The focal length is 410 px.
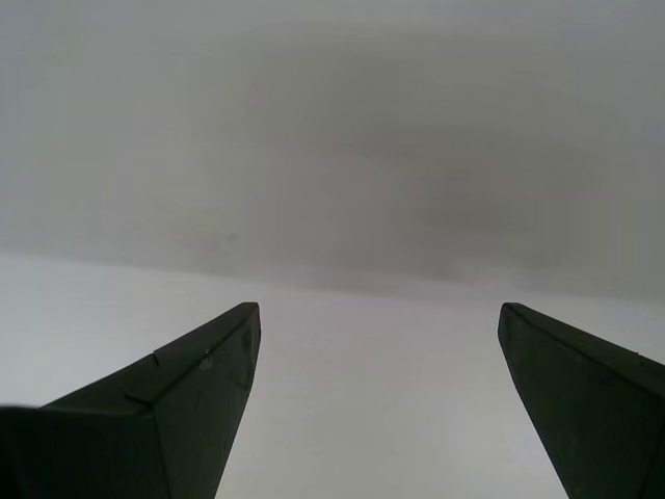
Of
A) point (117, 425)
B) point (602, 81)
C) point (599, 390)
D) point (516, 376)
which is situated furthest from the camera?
point (602, 81)

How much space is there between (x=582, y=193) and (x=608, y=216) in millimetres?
11

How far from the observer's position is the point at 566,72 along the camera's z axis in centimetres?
12.3

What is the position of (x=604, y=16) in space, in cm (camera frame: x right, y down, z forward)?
(7.9, -7.1, 12.1)

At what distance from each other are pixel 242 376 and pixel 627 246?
0.126m

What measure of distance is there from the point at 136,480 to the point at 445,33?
0.441ft

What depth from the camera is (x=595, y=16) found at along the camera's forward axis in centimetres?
12.1

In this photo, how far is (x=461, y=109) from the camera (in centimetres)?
12.8

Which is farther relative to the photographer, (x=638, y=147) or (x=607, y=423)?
(x=638, y=147)

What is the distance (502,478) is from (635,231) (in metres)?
0.099

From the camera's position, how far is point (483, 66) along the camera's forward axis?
125 millimetres

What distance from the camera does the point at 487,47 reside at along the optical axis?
12.4 centimetres

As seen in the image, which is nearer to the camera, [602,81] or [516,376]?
[516,376]

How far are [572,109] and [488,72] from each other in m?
0.028

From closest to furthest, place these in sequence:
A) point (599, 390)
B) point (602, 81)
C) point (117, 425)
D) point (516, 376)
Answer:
point (117, 425)
point (599, 390)
point (516, 376)
point (602, 81)

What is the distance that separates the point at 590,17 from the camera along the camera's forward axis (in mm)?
121

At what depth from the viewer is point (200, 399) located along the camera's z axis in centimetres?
7.1

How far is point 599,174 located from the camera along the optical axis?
12.8 cm

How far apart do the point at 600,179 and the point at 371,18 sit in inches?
3.47

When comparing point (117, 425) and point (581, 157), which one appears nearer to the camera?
point (117, 425)

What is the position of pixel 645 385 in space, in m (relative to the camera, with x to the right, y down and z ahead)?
(0.047, 0.020, 0.062)

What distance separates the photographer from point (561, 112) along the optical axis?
0.412 ft

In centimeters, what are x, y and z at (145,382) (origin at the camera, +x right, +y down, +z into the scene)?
(-3.0, 2.0, 6.3)
